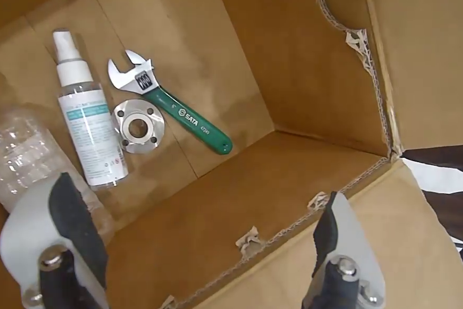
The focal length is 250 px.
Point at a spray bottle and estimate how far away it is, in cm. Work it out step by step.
Position in the image: (88, 122)
Opposite edges: (58, 31), (111, 186)
Span in pixels = √((111 − 58)² + (186 − 31)²) = 164 px
Physical span ≈ 14.4 cm
Distance = focal length × physical span / span in pixels = 250 × 14.4 / 164 = 22.0 cm
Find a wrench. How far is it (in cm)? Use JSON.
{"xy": [170, 108], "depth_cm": 26.0}
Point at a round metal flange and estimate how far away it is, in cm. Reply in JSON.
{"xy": [139, 127], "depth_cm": 26.5}
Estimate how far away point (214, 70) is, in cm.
27.2
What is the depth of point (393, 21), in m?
0.135
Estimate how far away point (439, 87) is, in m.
0.135
